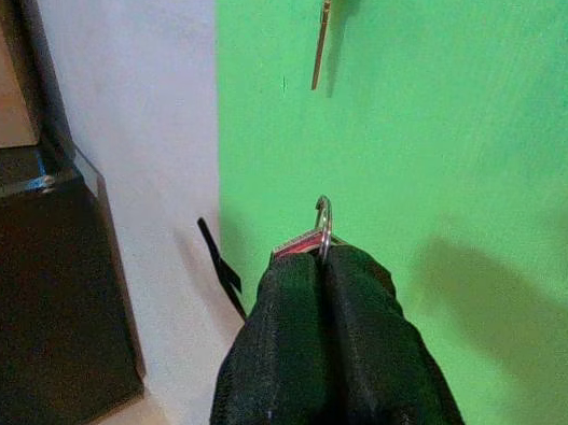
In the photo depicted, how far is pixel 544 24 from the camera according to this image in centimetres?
13.6

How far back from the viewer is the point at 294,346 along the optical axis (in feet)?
0.210

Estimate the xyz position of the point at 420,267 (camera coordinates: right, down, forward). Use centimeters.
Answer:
(6.3, 2.6, 20.1)

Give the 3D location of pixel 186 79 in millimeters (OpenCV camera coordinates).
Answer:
(-74, -101, 332)

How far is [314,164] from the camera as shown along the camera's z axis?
240 mm

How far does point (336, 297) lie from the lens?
76 millimetres

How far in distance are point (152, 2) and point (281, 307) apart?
1.100 ft

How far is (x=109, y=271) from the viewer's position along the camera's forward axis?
0.718 meters

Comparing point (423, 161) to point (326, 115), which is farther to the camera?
point (326, 115)

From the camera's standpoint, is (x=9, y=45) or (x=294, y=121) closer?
(x=294, y=121)

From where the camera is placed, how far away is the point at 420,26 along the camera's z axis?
169 mm

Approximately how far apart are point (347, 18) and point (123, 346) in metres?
0.771

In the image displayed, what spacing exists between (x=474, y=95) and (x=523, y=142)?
24mm

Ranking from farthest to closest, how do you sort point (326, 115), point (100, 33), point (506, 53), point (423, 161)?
point (100, 33) → point (326, 115) → point (423, 161) → point (506, 53)

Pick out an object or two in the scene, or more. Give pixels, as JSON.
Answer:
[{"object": "key ring", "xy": [319, 218]}]

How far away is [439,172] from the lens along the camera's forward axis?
180 millimetres

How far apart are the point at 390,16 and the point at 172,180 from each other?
0.930 feet

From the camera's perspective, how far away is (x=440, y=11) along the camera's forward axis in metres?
0.162
